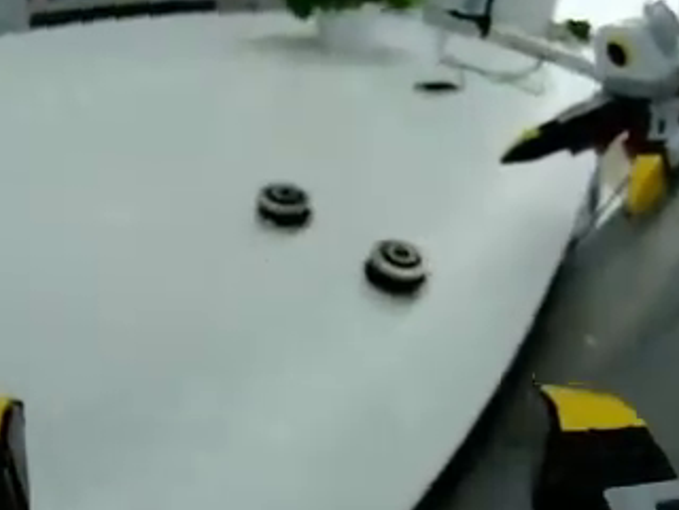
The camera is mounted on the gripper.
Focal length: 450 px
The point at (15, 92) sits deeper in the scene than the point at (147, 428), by eleven inches.
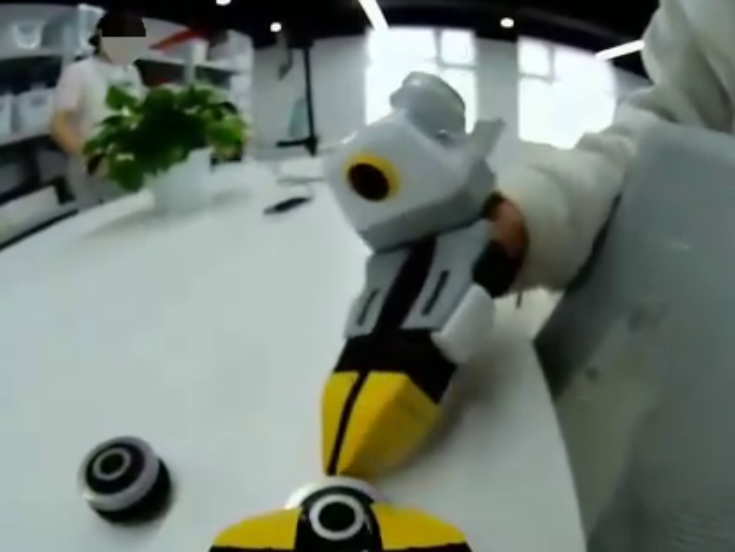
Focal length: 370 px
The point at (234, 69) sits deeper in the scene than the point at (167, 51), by thirty-eight inches.
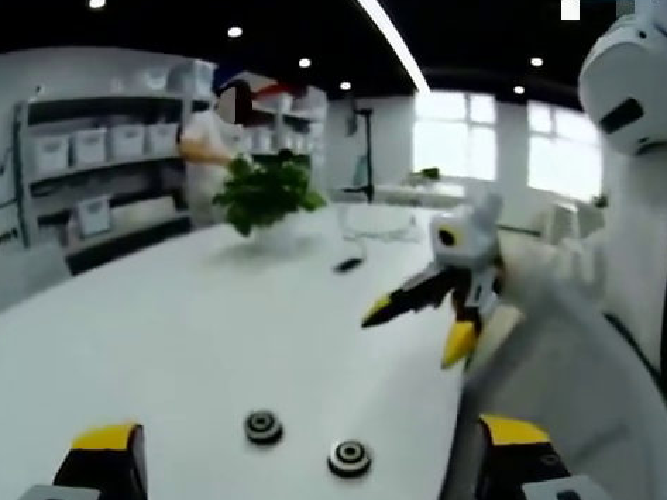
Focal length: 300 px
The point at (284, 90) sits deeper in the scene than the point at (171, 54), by fifty-four inches.
